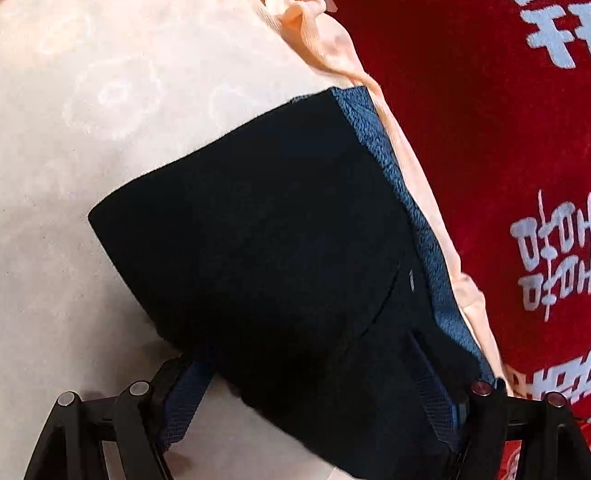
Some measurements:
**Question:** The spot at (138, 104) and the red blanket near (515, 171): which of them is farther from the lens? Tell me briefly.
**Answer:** Probably the red blanket near (515, 171).

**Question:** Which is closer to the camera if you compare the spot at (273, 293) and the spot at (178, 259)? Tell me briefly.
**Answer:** Should be the spot at (178, 259).

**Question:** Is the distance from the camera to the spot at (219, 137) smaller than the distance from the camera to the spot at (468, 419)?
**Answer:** no

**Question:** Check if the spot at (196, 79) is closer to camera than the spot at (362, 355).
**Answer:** yes

